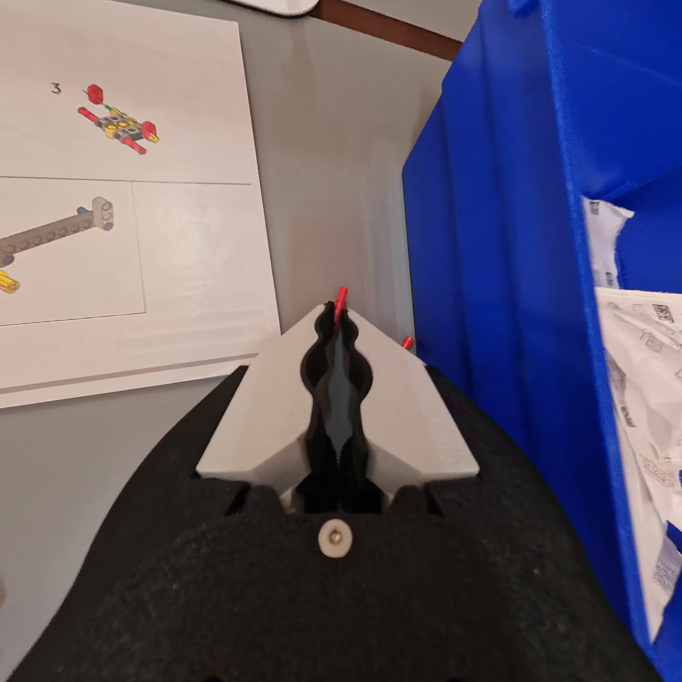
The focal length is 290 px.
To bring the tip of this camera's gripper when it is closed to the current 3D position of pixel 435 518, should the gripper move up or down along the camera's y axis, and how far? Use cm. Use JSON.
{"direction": "down", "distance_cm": 4.8}

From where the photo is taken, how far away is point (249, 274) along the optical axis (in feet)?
0.480

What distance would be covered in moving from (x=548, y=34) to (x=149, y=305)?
16.9 cm

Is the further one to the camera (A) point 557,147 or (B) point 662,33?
(B) point 662,33

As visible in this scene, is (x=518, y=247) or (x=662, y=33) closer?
(x=518, y=247)

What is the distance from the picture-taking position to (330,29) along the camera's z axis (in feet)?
0.600

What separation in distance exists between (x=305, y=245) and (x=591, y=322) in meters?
0.131

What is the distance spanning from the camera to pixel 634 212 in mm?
217

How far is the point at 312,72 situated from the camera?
175 mm

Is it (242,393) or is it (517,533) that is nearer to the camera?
(517,533)

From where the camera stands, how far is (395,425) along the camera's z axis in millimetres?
75

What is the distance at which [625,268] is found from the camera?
0.221 metres

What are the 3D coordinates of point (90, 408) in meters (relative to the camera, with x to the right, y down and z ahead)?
(-0.108, 0.029, 0.123)

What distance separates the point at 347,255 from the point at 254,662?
159 millimetres

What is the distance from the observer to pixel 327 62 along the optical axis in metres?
0.179

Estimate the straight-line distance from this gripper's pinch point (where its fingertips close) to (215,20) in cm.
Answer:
17.5

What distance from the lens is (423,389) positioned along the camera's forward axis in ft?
0.283

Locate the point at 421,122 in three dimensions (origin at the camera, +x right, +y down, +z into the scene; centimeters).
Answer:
(5.4, -14.8, 19.4)

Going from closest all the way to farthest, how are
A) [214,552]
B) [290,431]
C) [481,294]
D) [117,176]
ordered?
[214,552], [290,431], [481,294], [117,176]

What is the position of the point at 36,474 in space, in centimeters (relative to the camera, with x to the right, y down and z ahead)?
(-12.2, 5.4, 11.5)

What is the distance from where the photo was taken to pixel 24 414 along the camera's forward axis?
0.382ft

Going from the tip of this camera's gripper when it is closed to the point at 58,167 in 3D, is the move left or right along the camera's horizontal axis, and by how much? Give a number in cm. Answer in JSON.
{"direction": "left", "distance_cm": 12.6}

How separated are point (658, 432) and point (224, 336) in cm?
23.3

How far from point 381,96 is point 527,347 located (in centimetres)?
19.3

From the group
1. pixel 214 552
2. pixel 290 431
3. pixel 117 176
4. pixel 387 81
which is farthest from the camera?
pixel 387 81

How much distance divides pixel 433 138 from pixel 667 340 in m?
0.154

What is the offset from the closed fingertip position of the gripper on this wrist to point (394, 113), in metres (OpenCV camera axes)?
(0.036, -0.135, 0.036)
